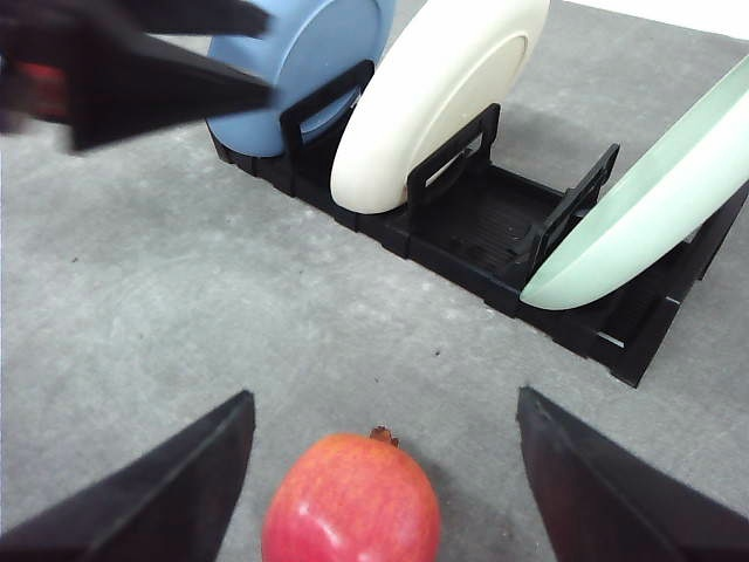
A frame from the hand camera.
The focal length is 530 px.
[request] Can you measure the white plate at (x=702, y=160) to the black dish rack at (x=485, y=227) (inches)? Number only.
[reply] 8.3
